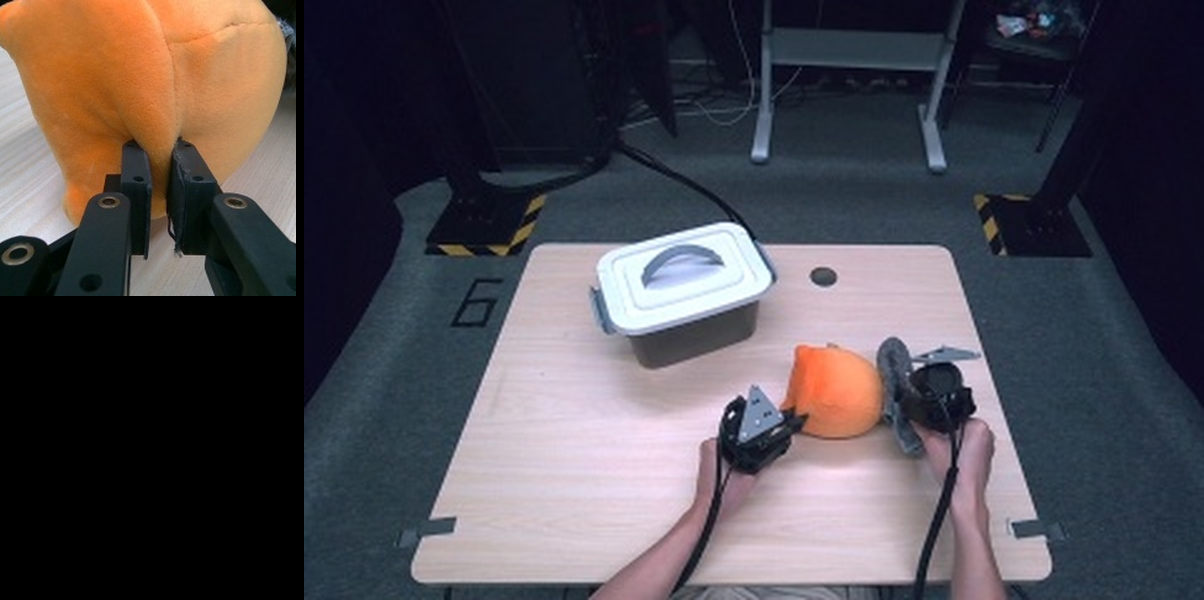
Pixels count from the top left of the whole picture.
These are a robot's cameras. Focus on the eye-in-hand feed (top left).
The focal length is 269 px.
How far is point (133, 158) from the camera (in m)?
0.087
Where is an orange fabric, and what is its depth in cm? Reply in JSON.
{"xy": [143, 74], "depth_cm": 9.6}
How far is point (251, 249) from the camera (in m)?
0.053
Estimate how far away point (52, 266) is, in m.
0.061
